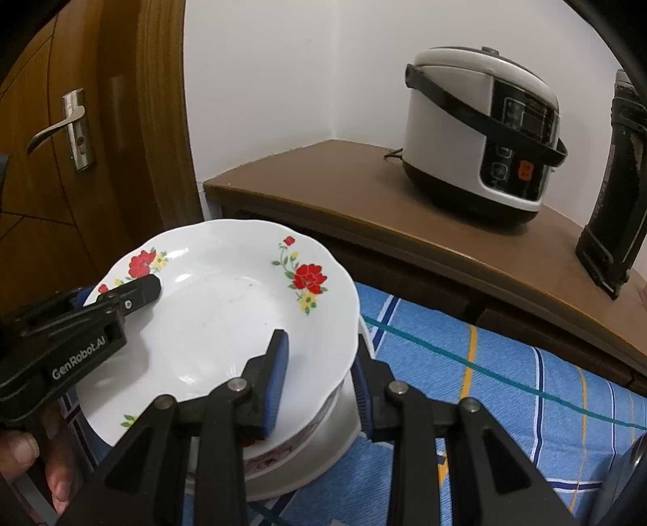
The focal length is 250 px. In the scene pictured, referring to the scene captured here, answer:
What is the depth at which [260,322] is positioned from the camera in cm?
14.8

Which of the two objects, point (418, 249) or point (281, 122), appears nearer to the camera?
point (418, 249)

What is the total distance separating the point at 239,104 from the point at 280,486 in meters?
0.43

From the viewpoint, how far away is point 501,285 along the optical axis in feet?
0.59

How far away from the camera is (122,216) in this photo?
371mm

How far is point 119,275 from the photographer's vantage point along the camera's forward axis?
0.463 ft

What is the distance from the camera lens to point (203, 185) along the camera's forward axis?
312mm

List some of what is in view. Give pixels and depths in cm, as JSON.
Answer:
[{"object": "cloth", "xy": [505, 384], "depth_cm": 13.8}, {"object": "bowl", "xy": [299, 429], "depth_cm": 7.4}]

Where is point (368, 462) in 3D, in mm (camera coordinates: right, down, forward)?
(30, 107, 110)

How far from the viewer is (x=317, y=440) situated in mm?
114

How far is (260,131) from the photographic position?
362 mm

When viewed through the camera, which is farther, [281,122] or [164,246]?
[281,122]

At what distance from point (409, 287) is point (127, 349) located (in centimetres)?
24.5

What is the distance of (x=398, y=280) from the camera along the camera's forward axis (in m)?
0.24

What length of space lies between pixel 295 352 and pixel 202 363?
0.06 meters

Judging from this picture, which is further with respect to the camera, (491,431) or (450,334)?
(450,334)

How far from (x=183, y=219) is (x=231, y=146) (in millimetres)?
135

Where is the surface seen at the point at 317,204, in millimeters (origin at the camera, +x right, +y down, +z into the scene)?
(1, -74, 248)
